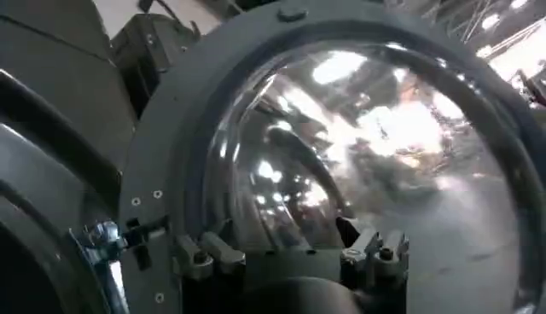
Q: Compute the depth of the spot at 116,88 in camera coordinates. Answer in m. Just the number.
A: 0.372
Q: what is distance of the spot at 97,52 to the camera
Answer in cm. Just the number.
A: 37.8
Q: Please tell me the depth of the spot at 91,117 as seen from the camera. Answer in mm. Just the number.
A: 307
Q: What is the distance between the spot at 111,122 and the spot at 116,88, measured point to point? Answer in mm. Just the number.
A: 70
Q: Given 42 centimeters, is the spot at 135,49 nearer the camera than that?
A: No.
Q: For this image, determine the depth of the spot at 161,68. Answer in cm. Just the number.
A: 50.7
